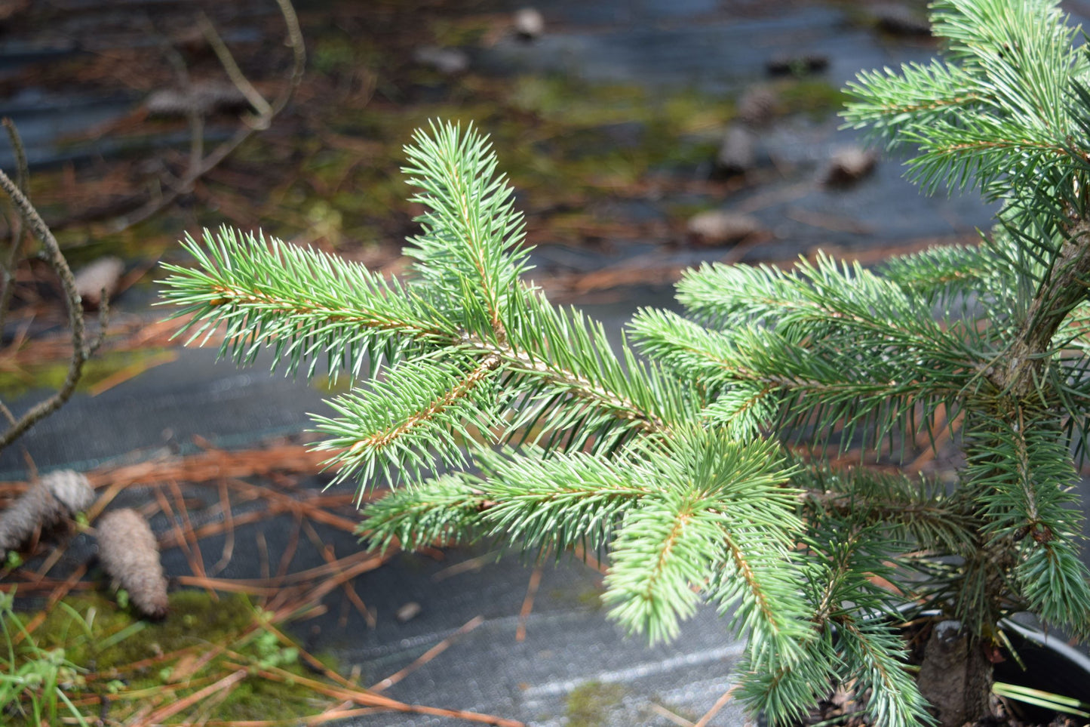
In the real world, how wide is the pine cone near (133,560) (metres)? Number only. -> 0.034
